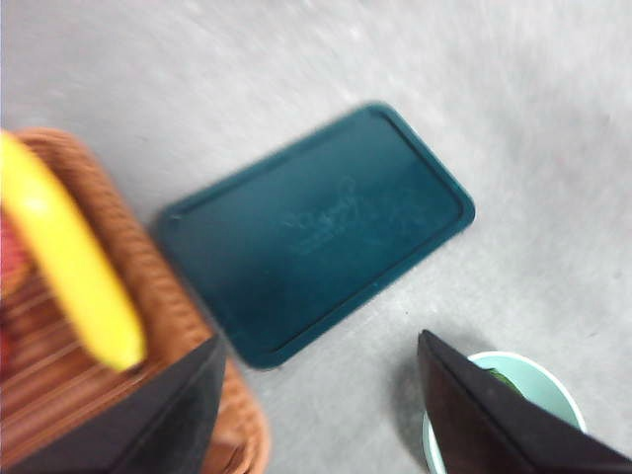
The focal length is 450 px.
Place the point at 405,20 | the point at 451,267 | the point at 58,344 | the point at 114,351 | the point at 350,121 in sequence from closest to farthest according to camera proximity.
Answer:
the point at 114,351 → the point at 58,344 → the point at 451,267 → the point at 350,121 → the point at 405,20

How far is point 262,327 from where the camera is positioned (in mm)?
363

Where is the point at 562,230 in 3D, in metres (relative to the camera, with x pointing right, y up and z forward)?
(0.244, 0.007, 0.460)

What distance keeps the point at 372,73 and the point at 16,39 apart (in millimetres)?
355

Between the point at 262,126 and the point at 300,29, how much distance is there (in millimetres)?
141

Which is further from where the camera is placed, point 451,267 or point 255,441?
point 451,267

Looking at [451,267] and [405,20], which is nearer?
[451,267]

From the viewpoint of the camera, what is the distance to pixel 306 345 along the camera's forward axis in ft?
1.199

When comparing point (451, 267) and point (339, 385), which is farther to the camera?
point (451, 267)

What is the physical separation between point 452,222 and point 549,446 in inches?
14.99

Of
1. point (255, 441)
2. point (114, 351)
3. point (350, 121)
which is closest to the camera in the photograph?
point (255, 441)

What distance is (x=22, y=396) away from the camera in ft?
1.013

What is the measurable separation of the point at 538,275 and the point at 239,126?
0.323 metres

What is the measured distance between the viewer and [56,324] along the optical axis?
0.330m

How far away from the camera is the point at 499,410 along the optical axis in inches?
3.19

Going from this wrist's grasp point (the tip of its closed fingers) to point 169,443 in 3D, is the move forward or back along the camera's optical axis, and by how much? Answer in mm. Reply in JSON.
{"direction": "back", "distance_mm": 36}

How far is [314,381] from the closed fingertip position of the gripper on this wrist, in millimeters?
249

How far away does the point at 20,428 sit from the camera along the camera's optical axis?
0.301 m

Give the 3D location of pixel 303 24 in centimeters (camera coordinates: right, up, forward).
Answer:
(-2.2, 24.0, 50.5)

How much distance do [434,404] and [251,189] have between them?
329mm

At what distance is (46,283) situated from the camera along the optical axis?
0.338 meters

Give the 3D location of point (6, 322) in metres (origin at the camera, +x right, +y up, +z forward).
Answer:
(-0.228, -0.061, 0.324)

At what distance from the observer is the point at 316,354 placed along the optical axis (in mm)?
366

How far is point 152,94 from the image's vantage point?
0.433 metres

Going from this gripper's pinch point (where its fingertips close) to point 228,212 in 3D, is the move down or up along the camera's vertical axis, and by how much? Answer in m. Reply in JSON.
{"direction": "up", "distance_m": 0.052}

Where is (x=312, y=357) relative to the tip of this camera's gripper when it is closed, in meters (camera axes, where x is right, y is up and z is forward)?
(-0.010, -0.068, 0.241)

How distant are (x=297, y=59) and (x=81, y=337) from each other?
1.117ft
